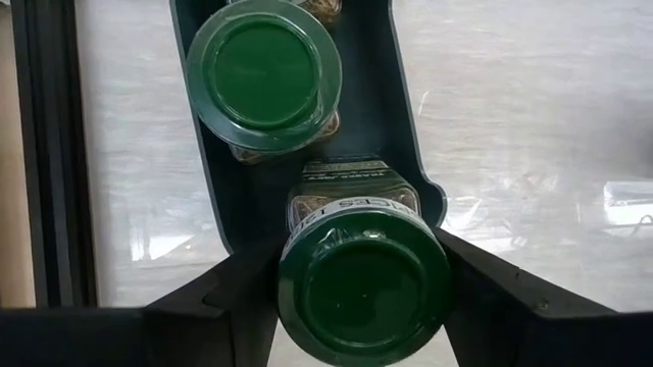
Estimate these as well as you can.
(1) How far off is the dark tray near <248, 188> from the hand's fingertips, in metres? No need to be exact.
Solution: Looks like 0.10 m.
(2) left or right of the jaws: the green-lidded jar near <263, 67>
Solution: Easy: left.
